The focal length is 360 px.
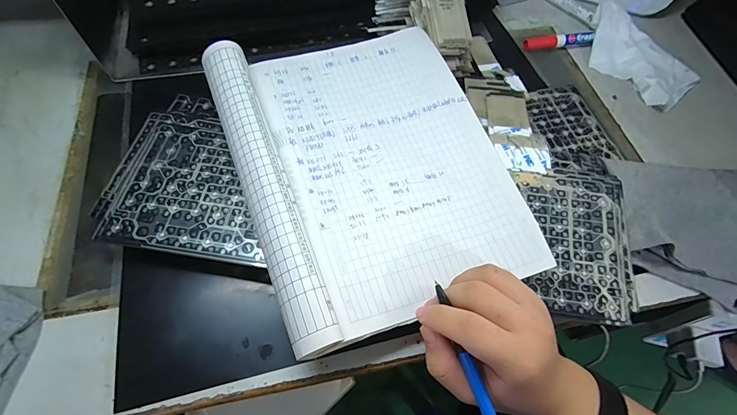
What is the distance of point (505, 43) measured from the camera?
0.490 meters

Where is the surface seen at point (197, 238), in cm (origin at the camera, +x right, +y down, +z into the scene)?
(-14.1, 2.6, 29.6)

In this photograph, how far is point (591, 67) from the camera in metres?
0.481

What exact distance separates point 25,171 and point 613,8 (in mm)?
720

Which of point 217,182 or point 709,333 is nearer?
point 217,182

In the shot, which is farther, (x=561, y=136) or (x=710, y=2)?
(x=710, y=2)

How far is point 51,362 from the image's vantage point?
27.3cm

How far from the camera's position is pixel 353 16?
17.87 inches

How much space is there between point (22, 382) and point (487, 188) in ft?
1.296

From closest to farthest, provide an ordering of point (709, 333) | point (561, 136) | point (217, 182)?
point (217, 182)
point (561, 136)
point (709, 333)

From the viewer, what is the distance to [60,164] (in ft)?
1.185

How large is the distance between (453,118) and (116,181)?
1.050 ft

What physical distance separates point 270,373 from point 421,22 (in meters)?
0.398

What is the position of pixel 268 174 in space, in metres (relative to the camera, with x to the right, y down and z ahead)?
(-0.078, -0.025, 0.281)

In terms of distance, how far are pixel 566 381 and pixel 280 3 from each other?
473 millimetres

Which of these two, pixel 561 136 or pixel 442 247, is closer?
pixel 442 247

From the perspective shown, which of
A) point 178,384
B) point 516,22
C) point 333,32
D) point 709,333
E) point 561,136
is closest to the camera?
point 178,384

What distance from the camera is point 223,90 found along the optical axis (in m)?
0.320

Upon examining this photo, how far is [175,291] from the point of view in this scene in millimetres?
301

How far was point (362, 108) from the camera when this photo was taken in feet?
1.182

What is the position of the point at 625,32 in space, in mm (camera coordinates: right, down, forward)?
(351, -239, 492)

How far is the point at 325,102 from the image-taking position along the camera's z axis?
14.07 inches

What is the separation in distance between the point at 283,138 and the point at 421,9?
236 mm
